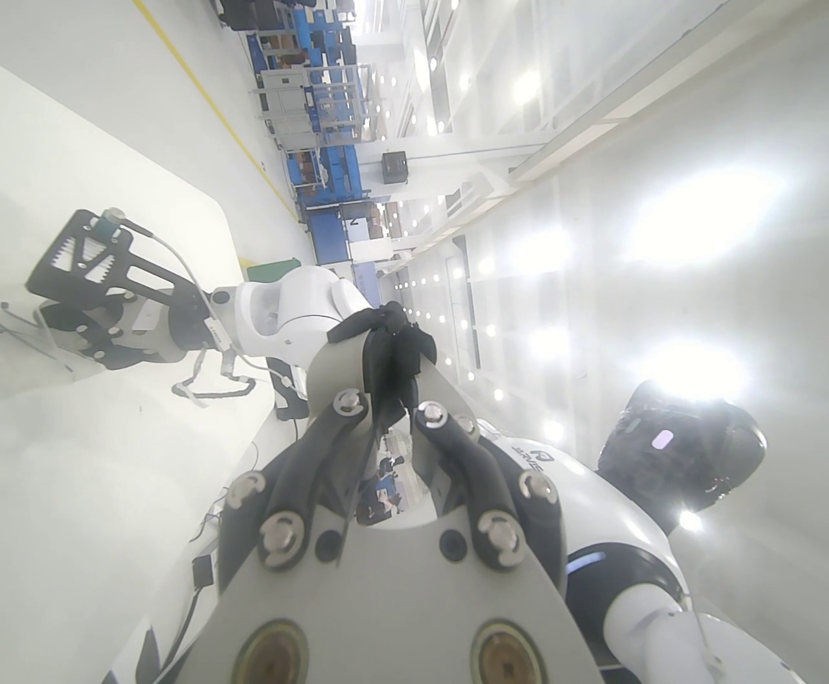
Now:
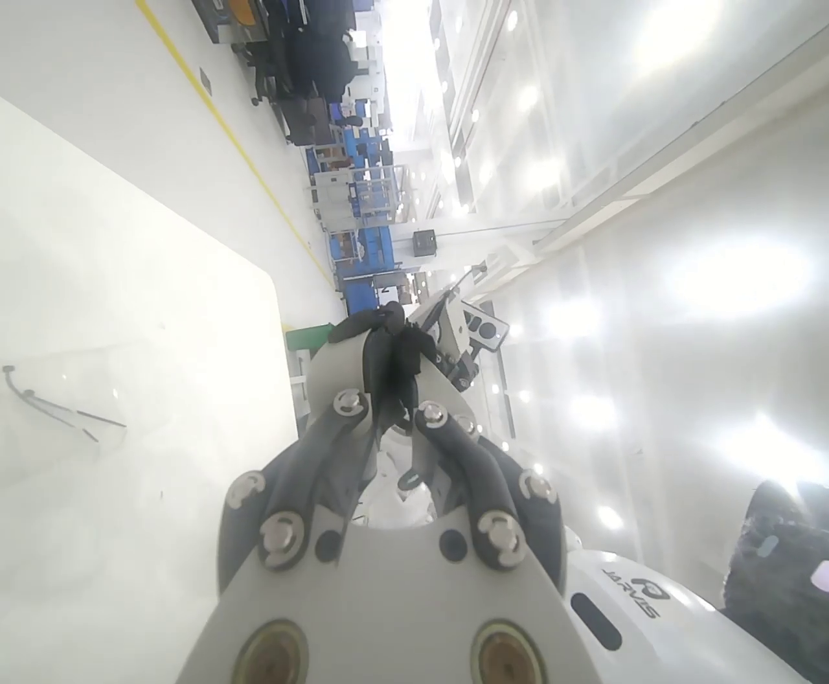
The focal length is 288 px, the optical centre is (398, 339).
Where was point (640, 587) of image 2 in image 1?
[539, 460]
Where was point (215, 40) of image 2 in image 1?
out of view
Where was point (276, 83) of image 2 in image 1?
out of view
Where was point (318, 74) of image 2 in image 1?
out of view
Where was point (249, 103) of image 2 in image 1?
out of view
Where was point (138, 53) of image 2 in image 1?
out of view
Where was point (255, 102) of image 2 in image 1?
out of view
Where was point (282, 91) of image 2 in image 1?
out of view
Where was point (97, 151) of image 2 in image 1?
out of view
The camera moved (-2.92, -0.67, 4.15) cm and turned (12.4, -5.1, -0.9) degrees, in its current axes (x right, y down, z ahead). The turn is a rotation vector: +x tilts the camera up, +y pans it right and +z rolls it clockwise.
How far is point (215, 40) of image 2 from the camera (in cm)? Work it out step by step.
Same point in image 1: out of view, so can't triangulate
Depth by eye ~ 209.8 cm
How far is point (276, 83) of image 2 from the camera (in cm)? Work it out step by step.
Same point in image 1: out of view, so can't triangulate
Depth by eye ~ 286.9 cm
